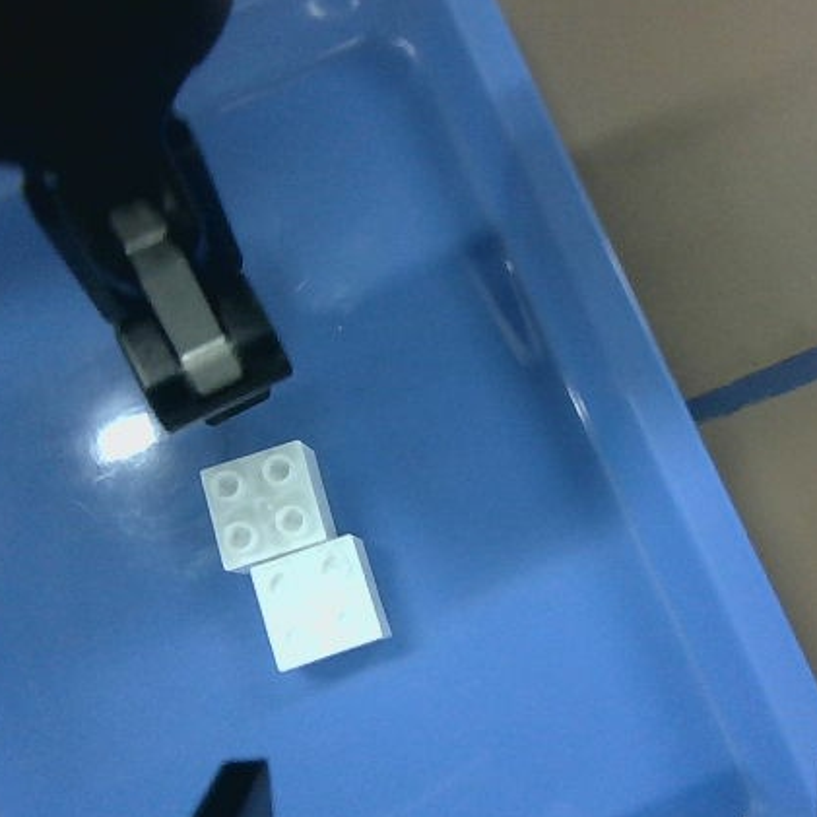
> Distance between end-effector fingertips and the white block at (321, 606)?
Estimated at 115 mm.
